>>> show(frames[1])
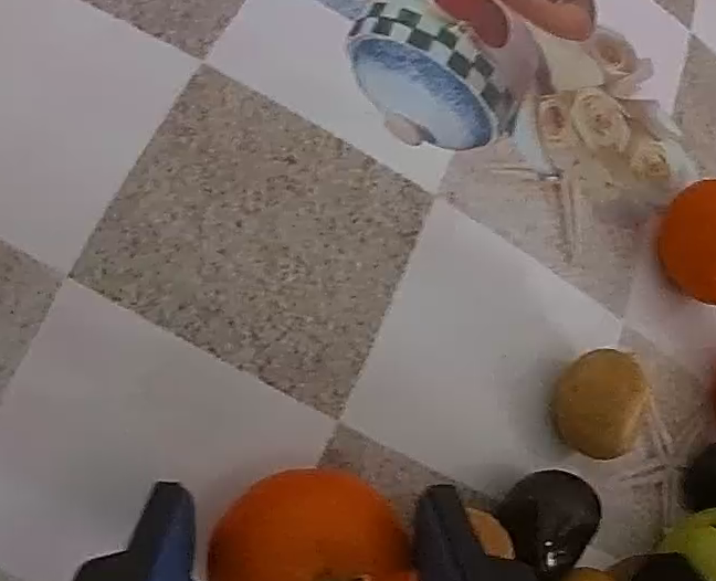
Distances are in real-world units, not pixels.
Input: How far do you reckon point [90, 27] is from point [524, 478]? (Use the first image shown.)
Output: 14.8 cm
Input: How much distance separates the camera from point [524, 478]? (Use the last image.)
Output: 14.8 cm
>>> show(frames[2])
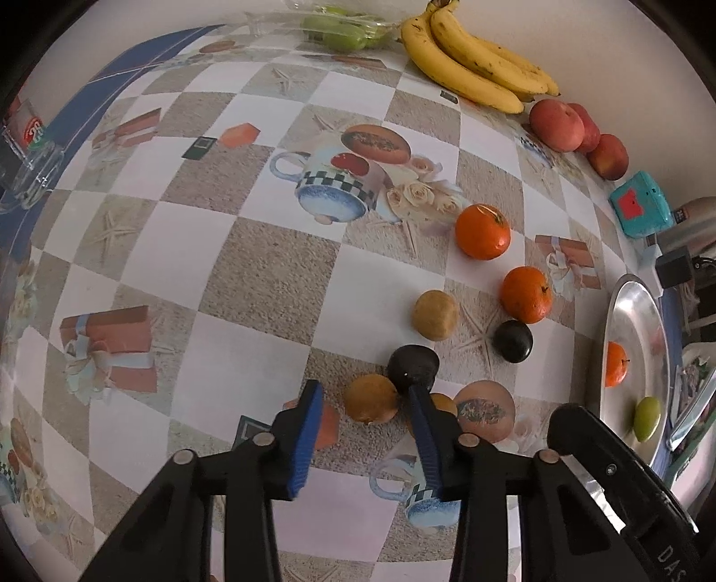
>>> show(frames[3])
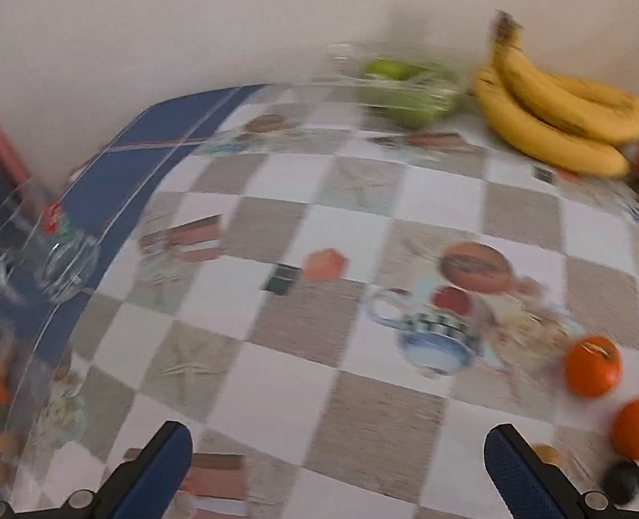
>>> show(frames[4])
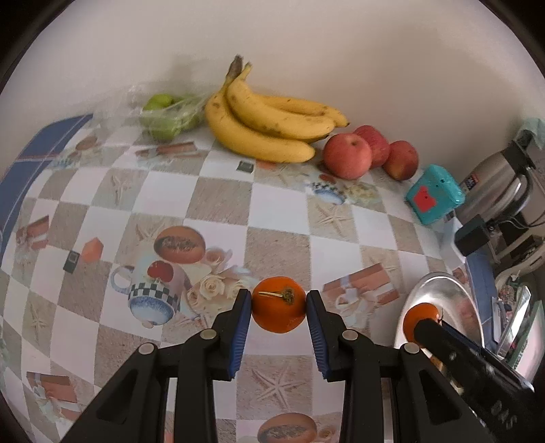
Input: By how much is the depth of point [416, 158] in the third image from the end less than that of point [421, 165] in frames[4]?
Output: 23.2 cm
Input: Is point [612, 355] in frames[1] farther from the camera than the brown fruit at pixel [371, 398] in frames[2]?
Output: yes
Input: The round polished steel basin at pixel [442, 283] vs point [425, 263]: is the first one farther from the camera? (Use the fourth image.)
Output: no
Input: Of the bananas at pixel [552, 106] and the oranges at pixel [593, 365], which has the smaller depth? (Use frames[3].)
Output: the oranges
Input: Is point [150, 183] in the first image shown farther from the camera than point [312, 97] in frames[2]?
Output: no
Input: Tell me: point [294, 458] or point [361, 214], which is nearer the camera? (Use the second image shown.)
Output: point [294, 458]
